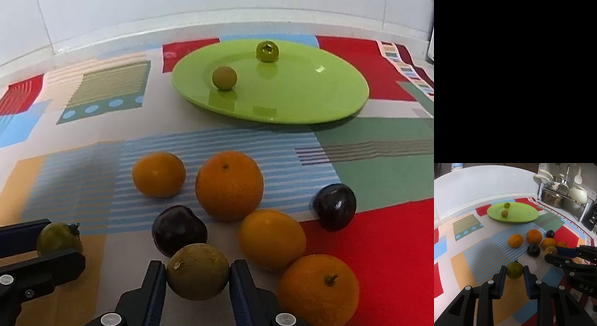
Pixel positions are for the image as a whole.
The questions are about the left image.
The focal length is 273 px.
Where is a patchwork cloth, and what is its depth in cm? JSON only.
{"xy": [415, 244], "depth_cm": 13.9}
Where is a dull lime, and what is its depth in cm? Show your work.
Location: (198, 270)
Edge pixels: (196, 243), (200, 301)
Size in pixels = sqrt((200 - 196)^2 + (301 - 243)^2) = 58 px
Physical size: about 2.5 cm
Distance from the camera = focal length * physical size / size in pixels = 273 * 2.5 / 58 = 11.8 cm
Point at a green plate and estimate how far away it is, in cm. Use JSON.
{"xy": [326, 102], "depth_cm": 23.6}
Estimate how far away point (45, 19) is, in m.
0.33
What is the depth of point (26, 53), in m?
0.37
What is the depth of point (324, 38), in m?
0.36
